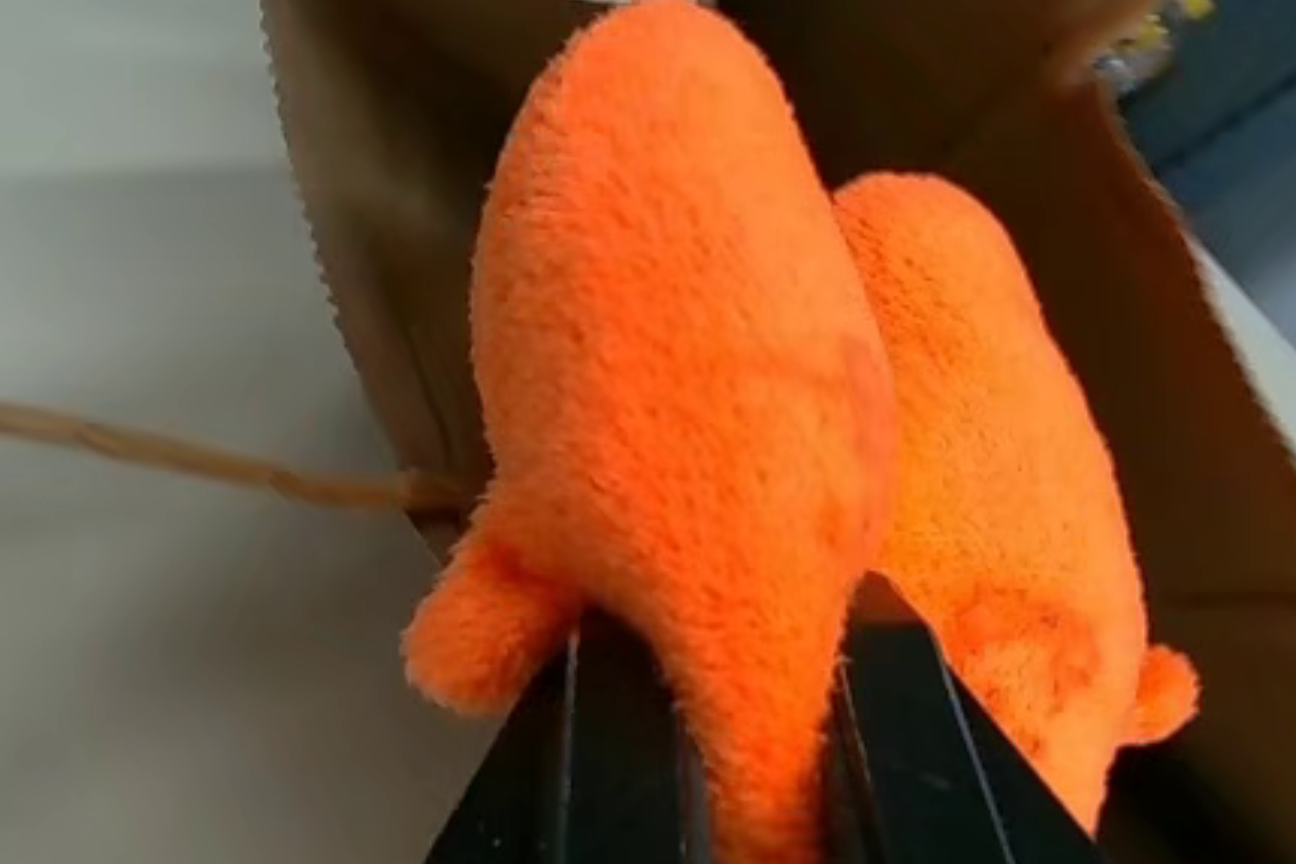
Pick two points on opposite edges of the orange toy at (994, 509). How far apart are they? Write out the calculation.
True size ≈ 6.5 cm
Edges: (866, 176), (1104, 796)
Size in the image = √((1104 − 866)² + (796 − 176)²) = 664 px
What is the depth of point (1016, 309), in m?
0.117
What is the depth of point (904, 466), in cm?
10.3
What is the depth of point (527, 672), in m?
0.081
